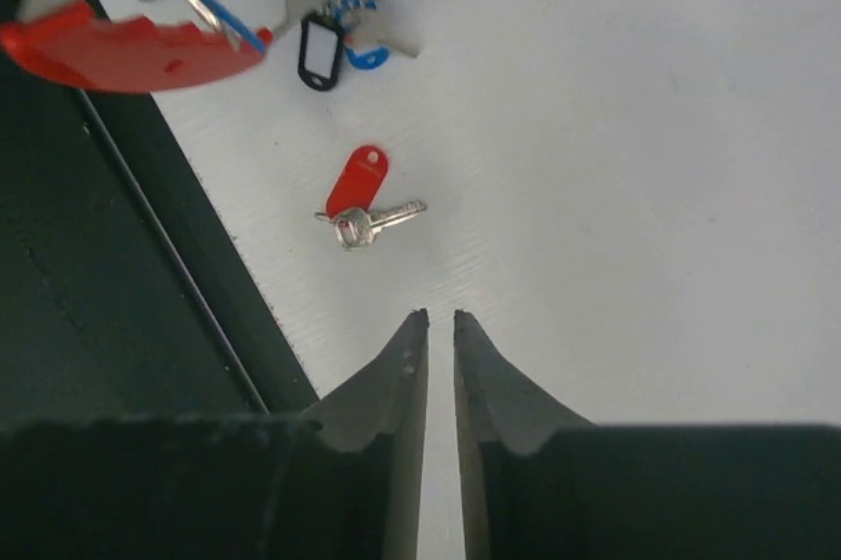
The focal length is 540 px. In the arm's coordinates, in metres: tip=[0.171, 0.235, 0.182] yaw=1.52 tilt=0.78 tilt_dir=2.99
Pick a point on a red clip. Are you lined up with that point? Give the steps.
Red clip: pixel (72, 49)
Where the gripper would land, going straight down: (416, 261)
Offset right in the picture ≈ -0.092 m
Offset up in the picture ≈ 0.072 m
Picture right, in the arm's axes = (cos(yaw), sin(yaw)) = (cos(1.52), sin(1.52)) = (0.051, 0.999)
Picture up, in the arm's axes = (-sin(yaw), cos(yaw)) = (-0.999, 0.051)
Move = offset right × picture right + offset up × picture up = -0.092 × (0.051, 0.999) + 0.072 × (-0.999, 0.051) = (-0.077, -0.088) m
New position = tip + move = (0.171, 0.235) + (-0.077, -0.088) = (0.094, 0.147) m
Distance to move = √((-0.077)² + (-0.088)²) = 0.117 m
Lined up (within 0.02 m)? 0.117 ≥ 0.02, so no
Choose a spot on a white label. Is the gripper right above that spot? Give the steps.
White label: pixel (321, 38)
Where the gripper would land, going straight down: (416, 261)
Offset right in the picture ≈ -0.050 m
Offset up in the picture ≈ 0.124 m
Picture right, in the arm's axes = (cos(yaw), sin(yaw)) = (cos(1.52), sin(1.52)) = (0.051, 0.999)
Picture up, in the arm's axes = (-sin(yaw), cos(yaw)) = (-0.999, 0.051)
Move = offset right × picture right + offset up × picture up = -0.050 × (0.051, 0.999) + 0.124 × (-0.999, 0.051) = (-0.126, -0.044) m
New position = tip + move = (0.171, 0.235) + (-0.126, -0.044) = (0.045, 0.191) m
Distance to move = √((-0.126)² + (-0.044)²) = 0.133 m
Lined up (within 0.02 m)? 0.133 ≥ 0.02, so no
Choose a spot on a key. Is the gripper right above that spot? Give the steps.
Key: pixel (357, 226)
Where the gripper would land, going straight down: (416, 261)
Offset right in the picture ≈ -0.034 m
Offset up in the picture ≈ 0.021 m
Picture right, in the arm's axes = (cos(yaw), sin(yaw)) = (cos(1.52), sin(1.52)) = (0.051, 0.999)
Picture up, in the arm's axes = (-sin(yaw), cos(yaw)) = (-0.999, 0.051)
Move = offset right × picture right + offset up × picture up = -0.034 × (0.051, 0.999) + 0.021 × (-0.999, 0.051) = (-0.023, -0.033) m
New position = tip + move = (0.171, 0.235) + (-0.023, -0.033) = (0.148, 0.202) m
Distance to move = √((-0.023)² + (-0.033)²) = 0.040 m
Lined up (within 0.02 m)? 0.040 ≥ 0.02, so no
